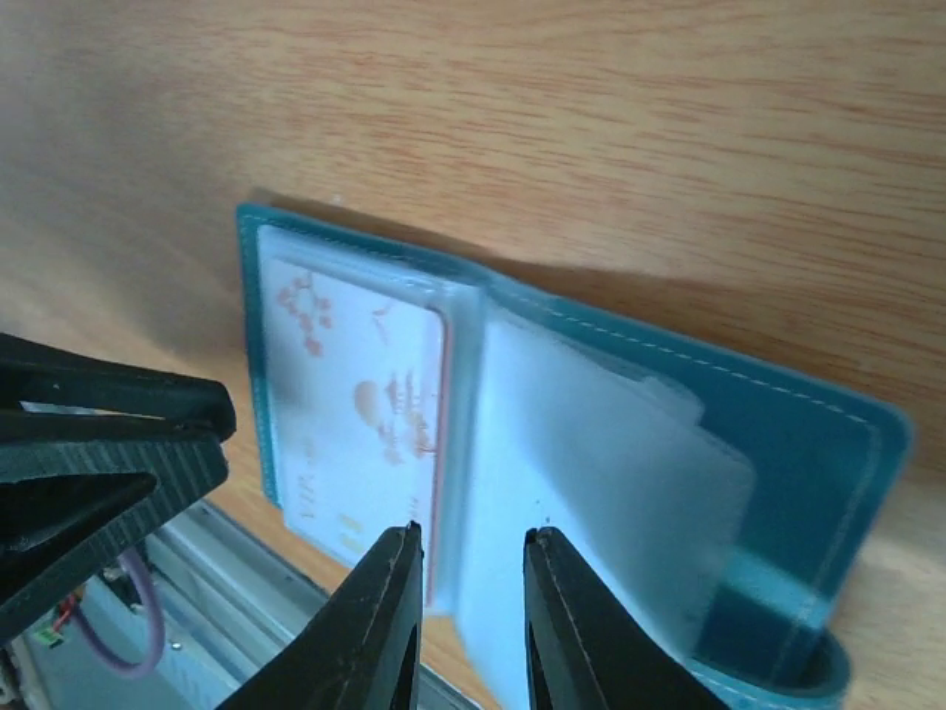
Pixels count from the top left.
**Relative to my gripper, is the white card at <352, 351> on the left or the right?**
Easy: left.

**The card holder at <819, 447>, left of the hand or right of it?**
It's right for the card holder at <819, 447>.

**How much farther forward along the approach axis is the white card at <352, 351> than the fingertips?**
5.3 centimetres more.

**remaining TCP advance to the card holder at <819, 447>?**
About 0.6 centimetres.

